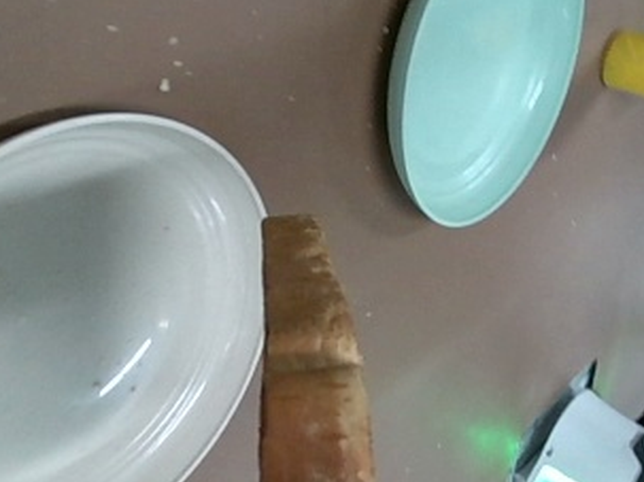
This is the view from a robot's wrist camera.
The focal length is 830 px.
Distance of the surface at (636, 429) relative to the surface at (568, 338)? ~14.9 cm.
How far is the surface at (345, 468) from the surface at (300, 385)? ~1.9 cm.
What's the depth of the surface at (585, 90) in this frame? ~69.1 cm.
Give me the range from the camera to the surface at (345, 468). ~12.5 cm.
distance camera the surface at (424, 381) ~64.4 cm.
